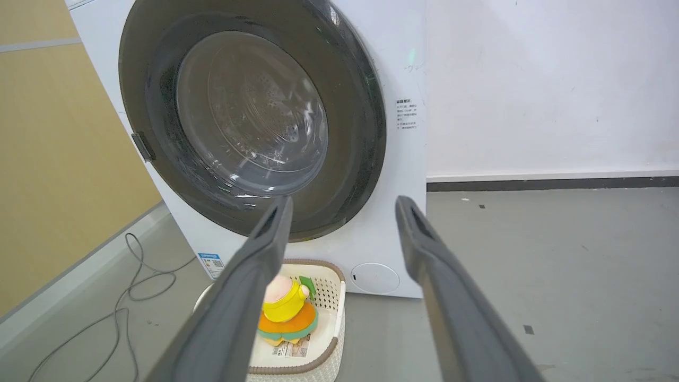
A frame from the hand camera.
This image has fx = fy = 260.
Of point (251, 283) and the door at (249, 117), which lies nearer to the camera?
point (251, 283)
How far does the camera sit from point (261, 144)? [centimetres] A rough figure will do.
54 centimeters
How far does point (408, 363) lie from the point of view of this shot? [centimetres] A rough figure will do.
53 centimeters
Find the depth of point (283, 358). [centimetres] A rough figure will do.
57 centimeters
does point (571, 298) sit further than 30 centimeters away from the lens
yes
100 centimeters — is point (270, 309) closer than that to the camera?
yes
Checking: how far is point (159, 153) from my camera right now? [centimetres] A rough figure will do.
51 centimeters
